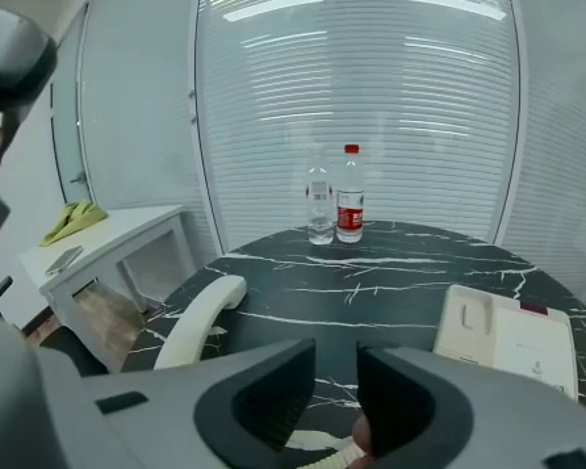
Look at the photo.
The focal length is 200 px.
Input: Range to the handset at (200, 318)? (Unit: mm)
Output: 227 millimeters
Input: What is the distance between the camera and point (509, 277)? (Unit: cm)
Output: 23.9 centimeters
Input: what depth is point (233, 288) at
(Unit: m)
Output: 0.284 meters
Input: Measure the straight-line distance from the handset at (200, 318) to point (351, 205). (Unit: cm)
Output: 34.9 centimeters
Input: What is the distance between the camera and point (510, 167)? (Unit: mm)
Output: 371 millimeters
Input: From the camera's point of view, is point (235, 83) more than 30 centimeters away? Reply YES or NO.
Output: YES
